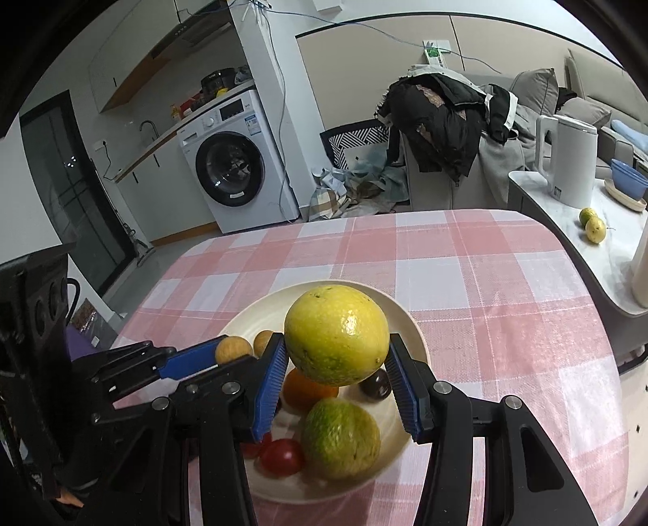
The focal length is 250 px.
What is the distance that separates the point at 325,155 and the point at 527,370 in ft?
6.689

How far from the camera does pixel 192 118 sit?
3.967ft

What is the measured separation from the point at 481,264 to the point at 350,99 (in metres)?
2.082

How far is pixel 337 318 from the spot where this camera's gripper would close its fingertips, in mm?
33

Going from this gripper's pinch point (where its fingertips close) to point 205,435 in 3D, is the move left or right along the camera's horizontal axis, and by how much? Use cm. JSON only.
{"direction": "left", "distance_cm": 3.7}

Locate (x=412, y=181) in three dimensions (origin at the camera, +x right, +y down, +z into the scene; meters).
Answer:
(0.406, -0.519, 1.187)

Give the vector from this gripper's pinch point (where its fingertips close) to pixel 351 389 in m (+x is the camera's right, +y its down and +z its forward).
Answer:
(0.012, 0.050, 0.053)

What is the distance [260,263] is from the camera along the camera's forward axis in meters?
0.368

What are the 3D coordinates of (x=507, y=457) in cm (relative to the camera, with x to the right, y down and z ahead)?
(4.9, 5.0, 4.3)

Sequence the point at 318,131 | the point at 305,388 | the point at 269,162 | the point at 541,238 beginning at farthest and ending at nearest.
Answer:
the point at 318,131, the point at 269,162, the point at 541,238, the point at 305,388

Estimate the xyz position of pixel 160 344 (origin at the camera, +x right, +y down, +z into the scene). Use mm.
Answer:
(-254, 94, 287)

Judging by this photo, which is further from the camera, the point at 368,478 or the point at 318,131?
the point at 318,131

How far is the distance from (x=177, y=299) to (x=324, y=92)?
6.860 ft

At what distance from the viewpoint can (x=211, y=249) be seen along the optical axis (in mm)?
469

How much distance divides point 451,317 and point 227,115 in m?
1.537

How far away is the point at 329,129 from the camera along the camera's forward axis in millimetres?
1816

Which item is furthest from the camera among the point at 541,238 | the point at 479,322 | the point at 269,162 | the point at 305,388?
the point at 269,162

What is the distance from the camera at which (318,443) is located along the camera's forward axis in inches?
4.72

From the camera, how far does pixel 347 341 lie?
0.100m

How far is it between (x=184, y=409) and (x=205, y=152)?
169.5 cm

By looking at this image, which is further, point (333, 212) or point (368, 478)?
point (333, 212)

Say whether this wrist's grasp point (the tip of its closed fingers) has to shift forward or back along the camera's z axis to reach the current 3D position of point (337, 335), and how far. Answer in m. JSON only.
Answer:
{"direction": "back", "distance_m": 0.029}

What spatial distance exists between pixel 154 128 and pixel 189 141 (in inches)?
55.93

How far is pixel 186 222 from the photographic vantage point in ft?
6.509

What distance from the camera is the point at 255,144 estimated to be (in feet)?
4.074

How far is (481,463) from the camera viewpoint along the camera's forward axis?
0.114 m
